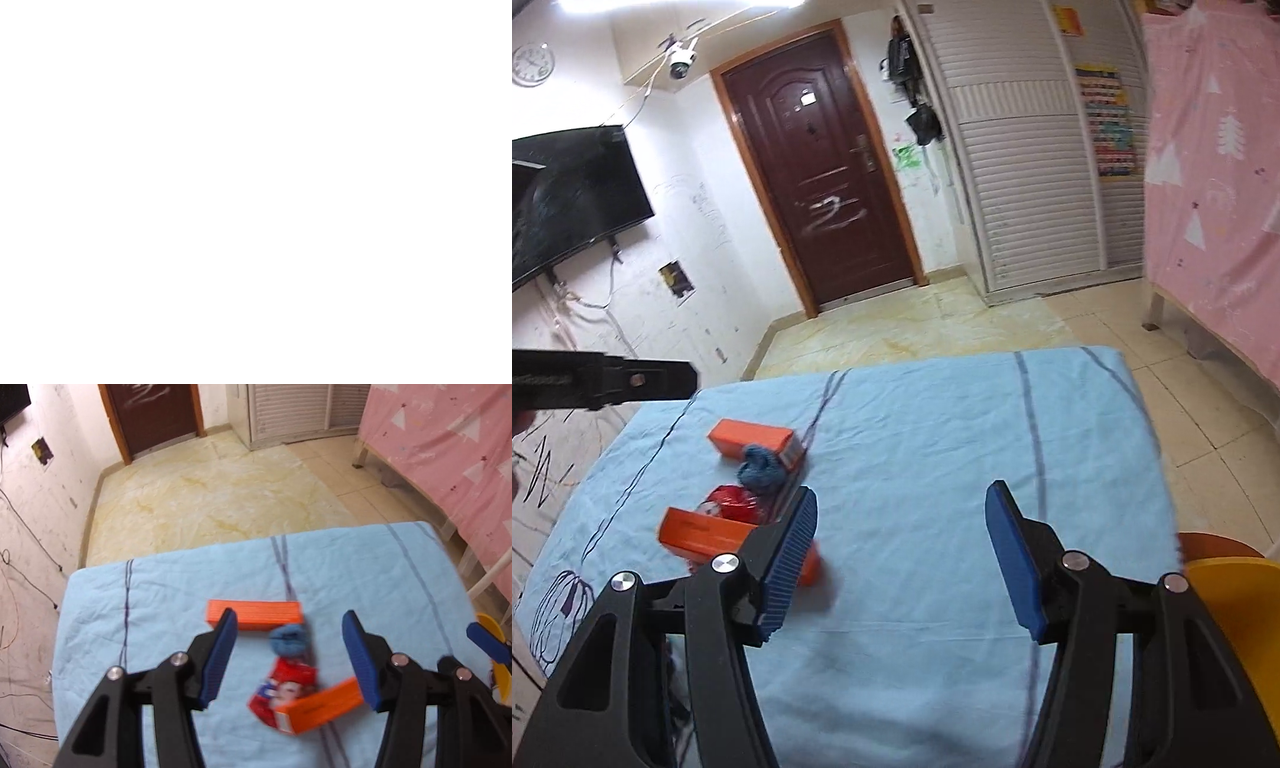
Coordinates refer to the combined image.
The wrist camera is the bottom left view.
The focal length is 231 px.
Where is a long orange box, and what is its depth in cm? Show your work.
Position in the image: (256, 615)
Opposite edges: (205, 615), (304, 616)
Size in pixels = sqrt((304 - 205)**2 + (616 - 615)**2) = 99 px
Physical size ~ 9.4 cm
Depth = focal length * physical size / size in pixels = 231 * 9.4 / 99 = 21.9 cm
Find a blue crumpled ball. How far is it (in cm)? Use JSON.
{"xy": [291, 641], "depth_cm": 19.5}
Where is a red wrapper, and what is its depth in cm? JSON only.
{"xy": [286, 683], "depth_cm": 17.0}
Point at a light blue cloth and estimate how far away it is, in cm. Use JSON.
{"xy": [361, 564], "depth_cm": 27.5}
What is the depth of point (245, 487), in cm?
152.9
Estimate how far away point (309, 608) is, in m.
0.242
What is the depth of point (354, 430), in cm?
208.8
